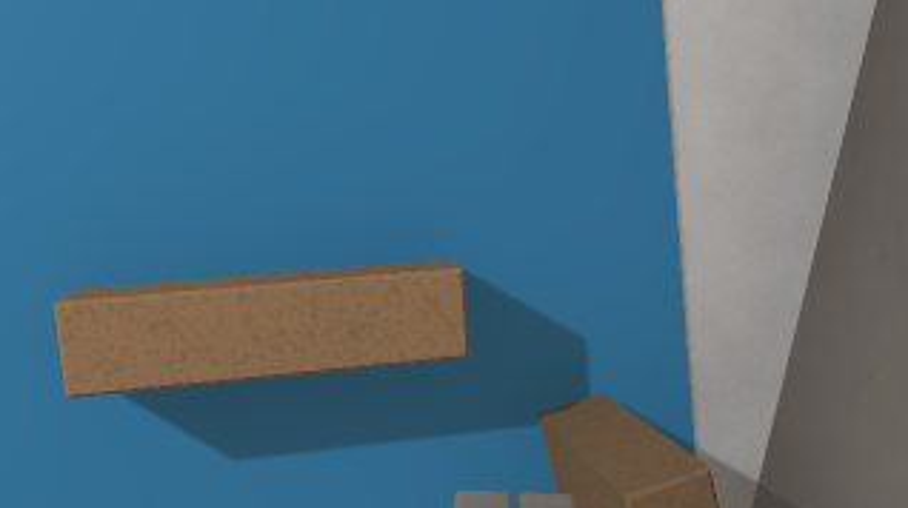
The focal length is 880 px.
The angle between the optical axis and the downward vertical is 11°.
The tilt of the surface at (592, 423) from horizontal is 90°.
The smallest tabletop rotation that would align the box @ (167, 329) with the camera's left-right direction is 4°.
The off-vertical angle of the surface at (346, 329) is 90°.
